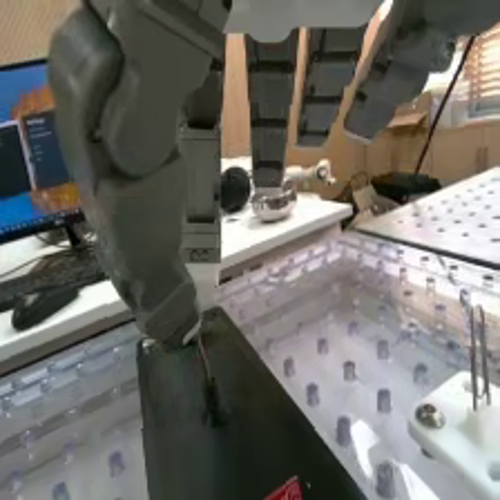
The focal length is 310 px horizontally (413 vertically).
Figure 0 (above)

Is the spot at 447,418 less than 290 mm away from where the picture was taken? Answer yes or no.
yes
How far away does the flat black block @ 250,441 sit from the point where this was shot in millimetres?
~133 mm
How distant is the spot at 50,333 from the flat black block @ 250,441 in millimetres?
~501 mm
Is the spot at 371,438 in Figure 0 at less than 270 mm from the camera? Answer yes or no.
yes
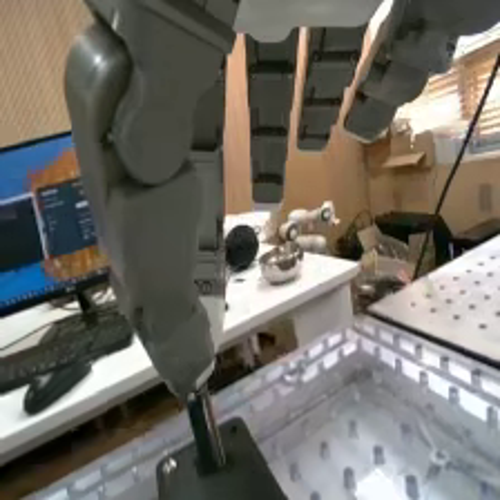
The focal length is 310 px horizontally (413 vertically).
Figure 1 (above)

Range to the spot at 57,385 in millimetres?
~526 mm
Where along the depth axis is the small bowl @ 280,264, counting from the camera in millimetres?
~734 mm
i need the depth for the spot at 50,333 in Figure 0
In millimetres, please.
~502 mm
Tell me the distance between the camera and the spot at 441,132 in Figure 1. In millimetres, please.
~2580 mm
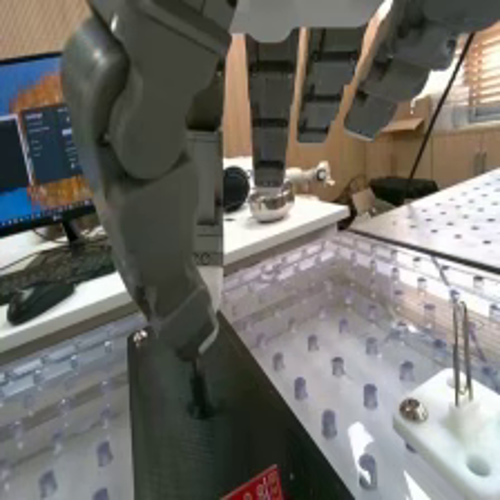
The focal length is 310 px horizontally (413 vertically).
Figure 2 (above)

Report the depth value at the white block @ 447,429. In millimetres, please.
~116 mm
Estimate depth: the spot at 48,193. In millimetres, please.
~809 mm
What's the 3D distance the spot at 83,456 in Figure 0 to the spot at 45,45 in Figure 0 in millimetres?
~2704 mm
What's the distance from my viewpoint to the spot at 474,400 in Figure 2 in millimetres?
~120 mm
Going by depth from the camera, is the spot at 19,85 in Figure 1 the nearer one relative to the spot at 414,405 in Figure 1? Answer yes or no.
no
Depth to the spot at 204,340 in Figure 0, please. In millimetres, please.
~214 mm
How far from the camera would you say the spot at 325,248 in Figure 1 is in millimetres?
~2694 mm
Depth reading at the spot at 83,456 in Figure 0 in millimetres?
~160 mm
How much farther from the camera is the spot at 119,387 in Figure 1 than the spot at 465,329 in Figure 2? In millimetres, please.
409 mm
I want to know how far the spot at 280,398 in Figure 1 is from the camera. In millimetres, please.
~273 mm
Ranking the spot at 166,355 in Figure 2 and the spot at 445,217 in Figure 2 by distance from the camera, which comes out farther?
the spot at 445,217 in Figure 2
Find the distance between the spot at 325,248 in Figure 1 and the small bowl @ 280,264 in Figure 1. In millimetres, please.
~2040 mm
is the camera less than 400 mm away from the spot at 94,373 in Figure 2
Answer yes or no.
yes
